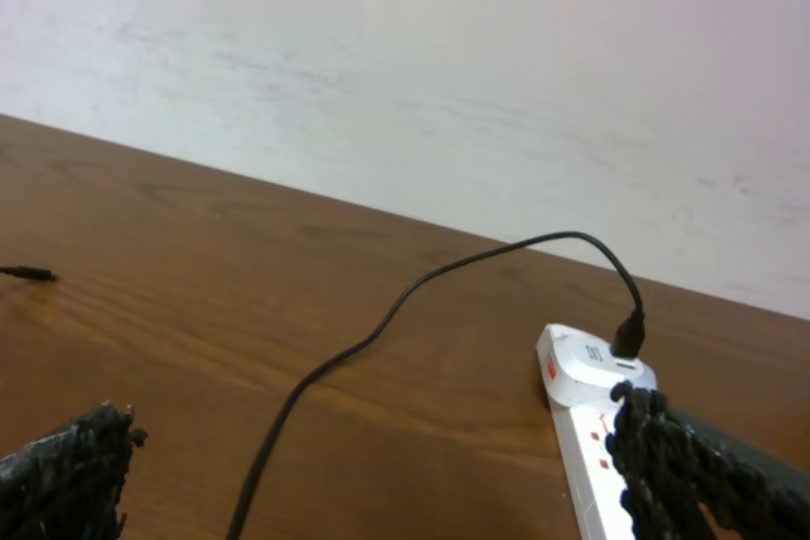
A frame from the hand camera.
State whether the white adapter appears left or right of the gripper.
right

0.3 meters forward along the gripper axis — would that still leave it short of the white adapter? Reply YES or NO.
NO

